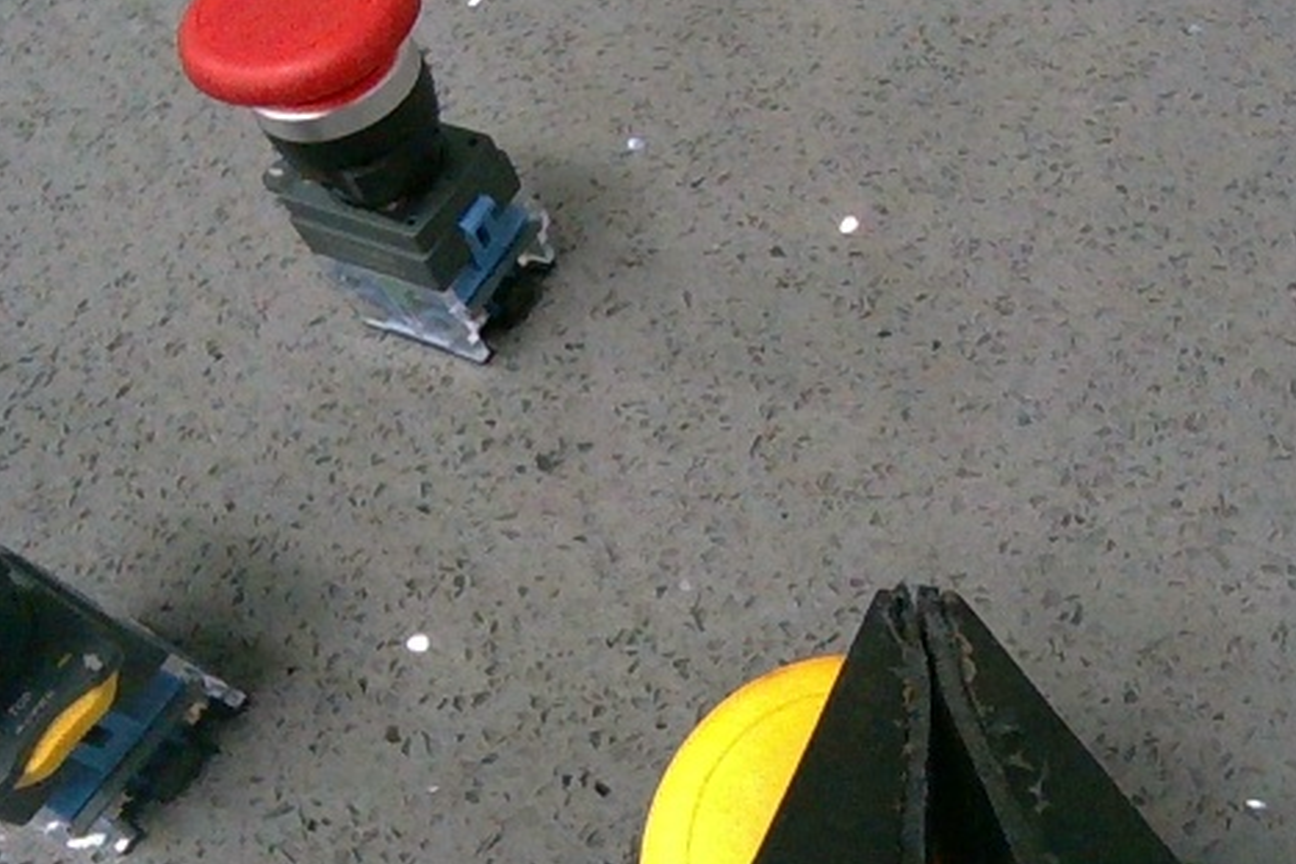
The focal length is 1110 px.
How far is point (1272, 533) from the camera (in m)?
0.188
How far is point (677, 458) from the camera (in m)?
0.209
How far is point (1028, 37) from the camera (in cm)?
26.3
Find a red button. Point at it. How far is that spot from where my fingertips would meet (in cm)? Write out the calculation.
Where the fingertips would meet: pixel (874, 626), depth ≈ 10.0 cm
Red button: pixel (303, 20), depth ≈ 17.3 cm
Ahead = object depth - fingertip depth = 17.3 - 10.0 = 7.3 cm
Right of the fingertips ≈ -8.5 cm
Down from the fingertips ≈ -7.9 cm
Distance = √(ahead² + right² + down²) = √(7.3² + (-8.5)² + (-7.9)²) = 13.7 cm
